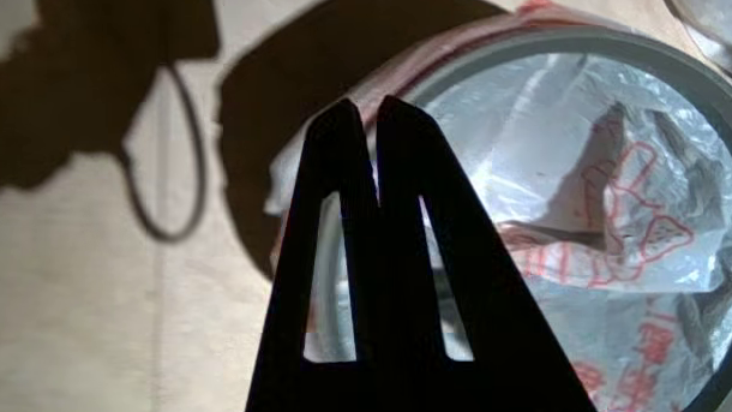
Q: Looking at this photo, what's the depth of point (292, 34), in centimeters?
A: 63.0 cm
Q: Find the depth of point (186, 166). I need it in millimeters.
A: 634 mm
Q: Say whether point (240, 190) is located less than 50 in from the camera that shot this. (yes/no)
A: yes
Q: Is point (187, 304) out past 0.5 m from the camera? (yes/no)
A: yes
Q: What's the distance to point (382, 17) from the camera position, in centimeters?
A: 64.0 cm
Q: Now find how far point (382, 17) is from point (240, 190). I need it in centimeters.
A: 18.6 cm
